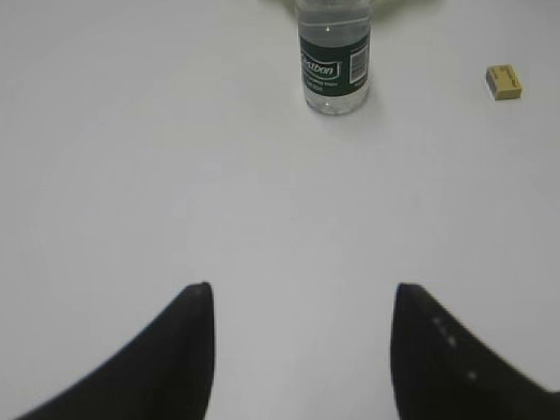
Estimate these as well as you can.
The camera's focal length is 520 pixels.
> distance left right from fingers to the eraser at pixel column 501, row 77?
Right by 18.1 cm
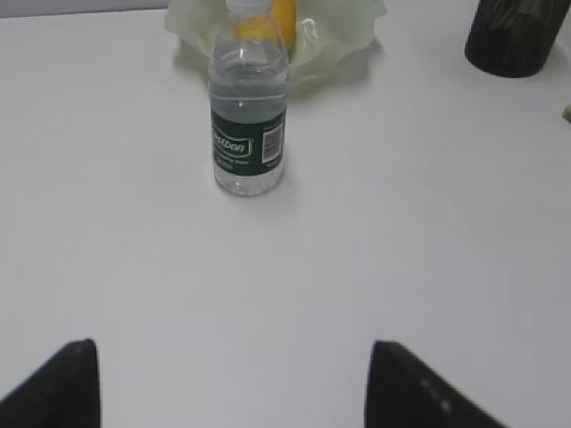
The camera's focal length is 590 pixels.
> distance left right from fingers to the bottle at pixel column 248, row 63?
Right by 1.6 cm
